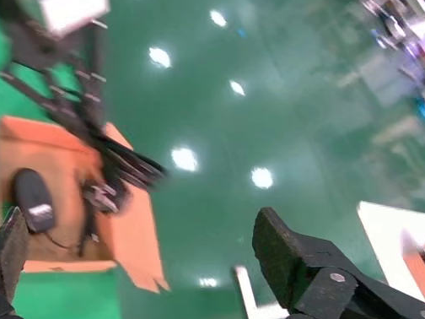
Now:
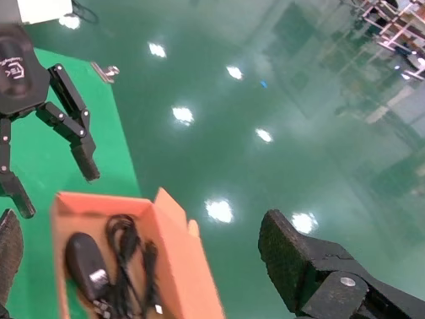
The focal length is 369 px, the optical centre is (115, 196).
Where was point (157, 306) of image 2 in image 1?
[93, 235]
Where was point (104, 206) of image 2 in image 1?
[52, 135]
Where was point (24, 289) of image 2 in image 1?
out of view
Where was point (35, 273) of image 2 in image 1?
out of view
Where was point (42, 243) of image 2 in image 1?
out of view
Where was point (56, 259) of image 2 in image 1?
out of view
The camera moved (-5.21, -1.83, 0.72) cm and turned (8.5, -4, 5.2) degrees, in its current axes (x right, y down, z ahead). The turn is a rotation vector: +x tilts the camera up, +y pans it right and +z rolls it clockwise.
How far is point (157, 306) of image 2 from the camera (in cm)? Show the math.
In image 1: (93, 235)
Lens distortion: small
Without the rotation = (93, 235) rotated by (-8.5, 4, -5.2) degrees = (125, 292)
Shift in x = 125 − 157 = -32 px
Pixels from centre = 125 − 115 = 10 px
Depth = (focal length × move right − pixels from centre × move ahead) / shift = (369 × (-5.21) − 10 × 0.72) / (-32) = (-1922.49 − 7.2) / (-32) = -1929.69 / (-32) = 60.3 cm
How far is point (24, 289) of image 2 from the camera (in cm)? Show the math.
In image 1: out of view, so can't triangulate
Depth by eye ≈ 53.5 cm
